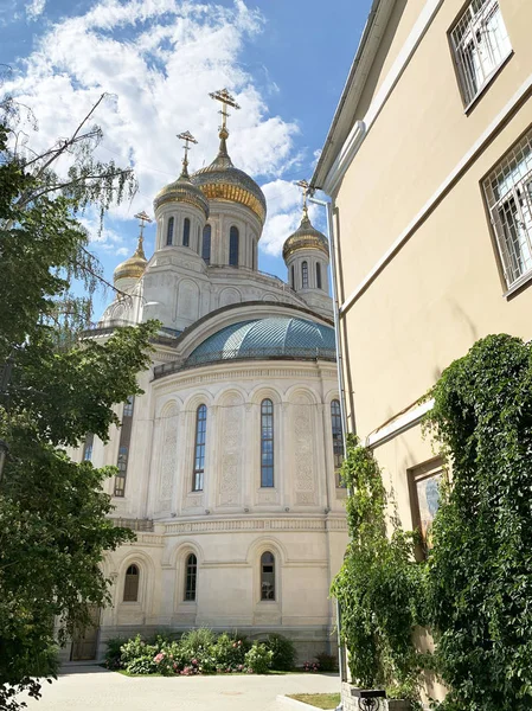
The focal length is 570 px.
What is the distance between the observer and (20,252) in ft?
22.4

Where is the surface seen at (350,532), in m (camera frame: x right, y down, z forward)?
(1.38, 2.90, 9.31)

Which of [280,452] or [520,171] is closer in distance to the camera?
[520,171]

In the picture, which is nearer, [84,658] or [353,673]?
[353,673]

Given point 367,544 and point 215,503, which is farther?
point 215,503

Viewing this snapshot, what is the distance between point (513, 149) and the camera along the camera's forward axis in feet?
20.8

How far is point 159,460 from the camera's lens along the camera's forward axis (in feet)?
72.9

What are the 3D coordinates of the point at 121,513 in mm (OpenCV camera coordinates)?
(-5394, 5903, 21219)

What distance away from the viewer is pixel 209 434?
21.2m

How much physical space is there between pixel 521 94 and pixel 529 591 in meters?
5.01

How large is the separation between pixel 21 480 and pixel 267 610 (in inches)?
538

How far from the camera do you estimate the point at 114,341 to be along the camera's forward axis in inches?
326

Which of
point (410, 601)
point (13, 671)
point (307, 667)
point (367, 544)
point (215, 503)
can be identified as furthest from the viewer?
point (215, 503)

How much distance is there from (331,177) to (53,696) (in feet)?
40.7

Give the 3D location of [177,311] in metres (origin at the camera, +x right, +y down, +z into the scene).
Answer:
(-4.40, -2.20, 28.16)

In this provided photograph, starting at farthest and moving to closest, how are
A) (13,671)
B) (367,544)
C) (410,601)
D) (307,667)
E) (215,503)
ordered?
(215,503) > (307,667) > (367,544) > (410,601) > (13,671)

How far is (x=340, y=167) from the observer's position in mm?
11195

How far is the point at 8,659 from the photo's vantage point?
584 centimetres

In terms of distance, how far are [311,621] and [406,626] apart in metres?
12.1

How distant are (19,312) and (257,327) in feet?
55.3

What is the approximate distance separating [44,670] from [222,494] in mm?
14369

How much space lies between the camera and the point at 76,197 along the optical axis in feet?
27.0

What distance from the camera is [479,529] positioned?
5.78m
